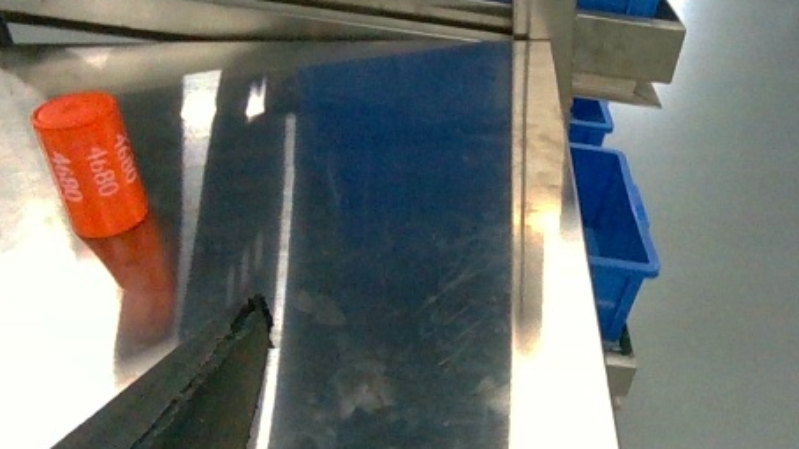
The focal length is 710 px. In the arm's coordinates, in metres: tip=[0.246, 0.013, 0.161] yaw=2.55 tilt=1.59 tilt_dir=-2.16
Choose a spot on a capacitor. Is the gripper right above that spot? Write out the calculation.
Capacitor: at (92, 166)
Where the gripper would land: below the image
Offset right in the image ~ -0.249 m
Offset up in the image ~ 0.285 m
Image right, in the arm's axes = (cos(yaw), sin(yaw)) = (cos(2.55), sin(2.55)) = (-0.830, 0.558)
Image up, in the arm's axes = (-sin(yaw), cos(yaw)) = (-0.558, -0.830)
Move = offset right * image right + offset up * image up = -0.249 * (-0.830, 0.558) + 0.285 * (-0.558, -0.830) = (0.048, -0.375) m
Target = tip + move = (0.246, 0.013) + (0.048, -0.375) = (0.294, -0.362) m
Distance to move = sqrt(0.048**2 + (-0.375)**2) = 0.378 m
Lined up (within 0.02 m)? 0.378 >= 0.02, so no
